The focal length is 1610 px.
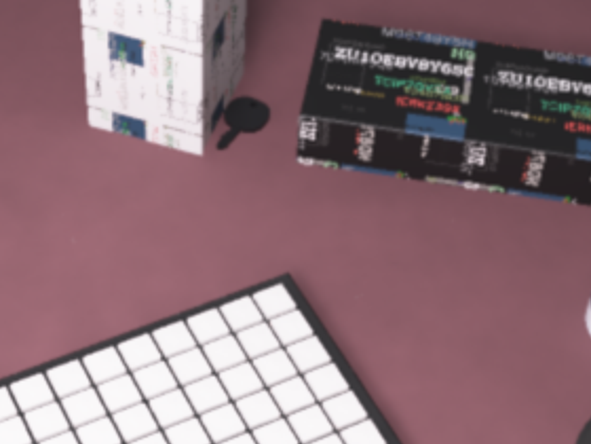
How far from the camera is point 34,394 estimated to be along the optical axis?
2.595 feet

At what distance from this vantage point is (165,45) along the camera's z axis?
874 millimetres

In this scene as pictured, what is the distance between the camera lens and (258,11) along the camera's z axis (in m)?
1.015

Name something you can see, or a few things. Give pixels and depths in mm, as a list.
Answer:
- key (243, 119): 945 mm
- box (459, 113): 907 mm

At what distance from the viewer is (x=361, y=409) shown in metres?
0.793
